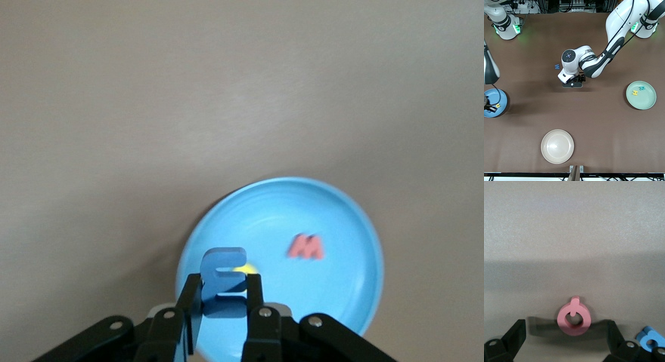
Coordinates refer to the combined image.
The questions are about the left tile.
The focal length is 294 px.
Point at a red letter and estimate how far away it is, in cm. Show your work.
Pixel: (306, 247)
Edge pixels: (292, 245), (320, 247)
Apparent size = √((320 − 292)² + (247 − 245)²) = 28 px
Real size ≈ 2.9 cm
Distance = focal length × real size / apparent size = 294 × 2.9 / 28 = 30.4 cm
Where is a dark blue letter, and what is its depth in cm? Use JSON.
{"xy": [222, 290], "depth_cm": 14.8}
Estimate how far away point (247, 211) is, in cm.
28.0
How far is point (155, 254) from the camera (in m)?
0.27
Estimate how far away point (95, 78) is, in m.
0.26
